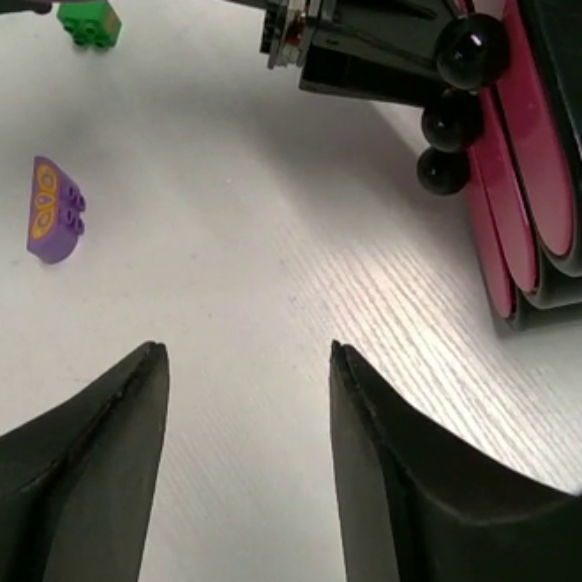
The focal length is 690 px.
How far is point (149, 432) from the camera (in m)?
0.128
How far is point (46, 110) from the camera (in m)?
0.486
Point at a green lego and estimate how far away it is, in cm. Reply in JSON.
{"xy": [90, 22], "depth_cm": 46.5}
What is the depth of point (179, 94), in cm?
47.3
